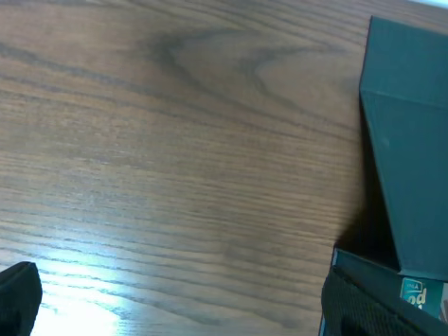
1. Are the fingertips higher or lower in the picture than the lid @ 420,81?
Lower.
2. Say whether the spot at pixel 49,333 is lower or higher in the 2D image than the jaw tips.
Lower.
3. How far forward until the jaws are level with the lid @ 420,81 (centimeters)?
About 26.2 centimeters.
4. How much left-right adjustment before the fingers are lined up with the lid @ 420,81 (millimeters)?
256 millimeters to the right.
